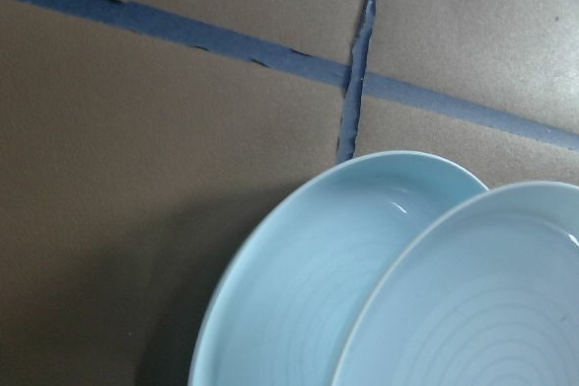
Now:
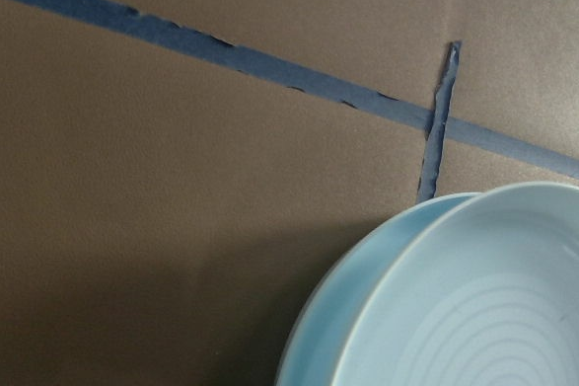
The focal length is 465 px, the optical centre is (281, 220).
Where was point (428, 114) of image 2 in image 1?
[345, 69]
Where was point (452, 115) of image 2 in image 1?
[370, 69]
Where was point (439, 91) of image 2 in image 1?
[355, 45]
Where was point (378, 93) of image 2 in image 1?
[290, 49]
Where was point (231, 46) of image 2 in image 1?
[119, 2]
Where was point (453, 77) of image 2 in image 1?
[370, 29]
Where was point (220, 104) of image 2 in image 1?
[112, 68]
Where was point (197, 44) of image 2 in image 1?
[79, 1]
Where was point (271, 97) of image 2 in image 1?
[171, 58]
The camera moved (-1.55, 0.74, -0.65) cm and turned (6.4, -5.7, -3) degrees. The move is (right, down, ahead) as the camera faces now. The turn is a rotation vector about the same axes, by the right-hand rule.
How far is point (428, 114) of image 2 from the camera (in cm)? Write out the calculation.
Match in image 1: (345, 69)
Lens distortion: small
With the camera's turn undone = (345, 69) rotated by (-6.4, 5.7, 3) degrees = (397, 127)
Parallax in x = 397 - 428 = -31 px
Pixels from centre = 397 - 281 = 116 px
Depth = (focal length · move right - pixels from centre · move ahead) / parallax = (465 · (-1.55) - 116 · (-0.65)) / (-31) = (-720.75 - (-75.4)) / (-31) = -645.35 / (-31) = 20.8 cm
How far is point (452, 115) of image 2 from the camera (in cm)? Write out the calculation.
Match in image 1: (370, 69)
Lens distortion: small
With the camera's turn undone = (370, 69) rotated by (-6.4, 5.7, 3) degrees = (422, 128)
Parallax in x = 422 - 452 = -30 px
Pixels from centre = 422 - 281 = 141 px
Depth = (focal length · move right - pixels from centre · move ahead) / parallax = (465 · (-1.55) - 141 · (-0.65)) / (-30) = (-720.75 - (-91.65)) / (-30) = -629.1 / (-30) = 21.0 cm
